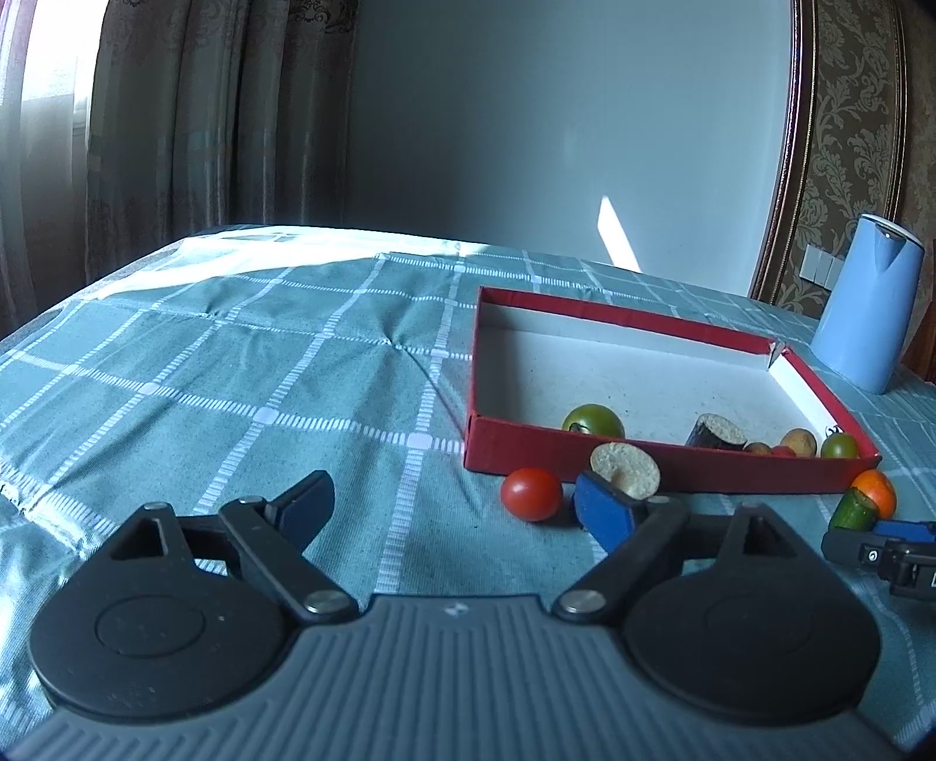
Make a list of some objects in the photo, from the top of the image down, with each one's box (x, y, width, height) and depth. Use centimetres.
gray curtain: [86, 0, 271, 282]; 63.0 cm
white wall switch: [800, 244, 22, 38]; 78.6 cm
white wall switch: [813, 251, 21, 36]; 78.3 cm
red cardboard box: [464, 287, 416, 207]; 32.1 cm
green tomato: [562, 404, 63, 34]; 21.0 cm
eggplant piece: [686, 413, 60, 38]; 20.5 cm
brown potato: [780, 429, 38, 29]; 22.3 cm
red tomato: [500, 468, 63, 54]; 17.7 cm

